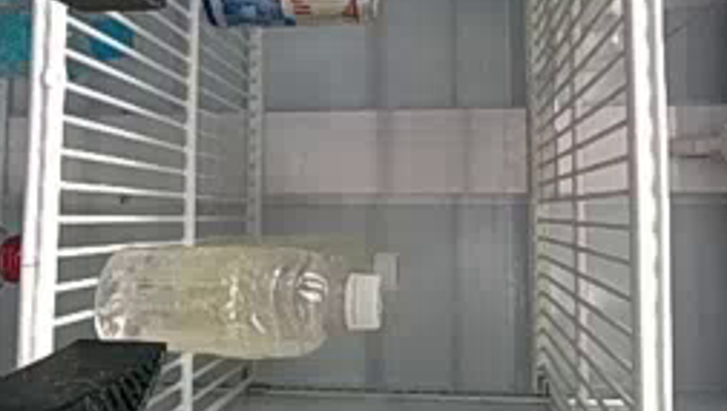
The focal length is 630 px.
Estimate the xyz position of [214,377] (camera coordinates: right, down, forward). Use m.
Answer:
(-0.144, 0.167, 0.620)

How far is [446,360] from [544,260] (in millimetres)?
143

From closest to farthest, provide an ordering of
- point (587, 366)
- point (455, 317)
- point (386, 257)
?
point (587, 366) < point (386, 257) < point (455, 317)

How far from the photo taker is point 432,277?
630mm

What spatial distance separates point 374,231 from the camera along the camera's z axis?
0.636 m

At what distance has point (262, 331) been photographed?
334 mm

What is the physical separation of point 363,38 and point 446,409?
1.209 ft

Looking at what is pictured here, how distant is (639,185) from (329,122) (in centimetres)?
39.9

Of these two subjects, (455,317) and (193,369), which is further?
(455,317)

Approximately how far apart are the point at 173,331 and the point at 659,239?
0.244 metres

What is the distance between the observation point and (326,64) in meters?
0.644

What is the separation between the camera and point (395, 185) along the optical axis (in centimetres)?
61.8

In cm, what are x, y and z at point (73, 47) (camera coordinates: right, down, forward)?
(-24.0, -13.1, 51.7)

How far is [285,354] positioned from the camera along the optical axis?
0.348 metres

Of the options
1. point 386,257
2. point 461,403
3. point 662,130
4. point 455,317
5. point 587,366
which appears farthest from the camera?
point 455,317

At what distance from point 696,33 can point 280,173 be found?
0.432m

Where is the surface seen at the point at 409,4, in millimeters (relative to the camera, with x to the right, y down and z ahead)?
(48, -207, 631)

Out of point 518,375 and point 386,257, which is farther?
point 518,375

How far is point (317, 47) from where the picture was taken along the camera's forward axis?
0.645m

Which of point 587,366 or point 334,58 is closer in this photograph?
point 587,366

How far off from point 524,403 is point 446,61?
13.21 inches

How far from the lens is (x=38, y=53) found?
30.0cm

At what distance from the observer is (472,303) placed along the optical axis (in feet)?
2.054
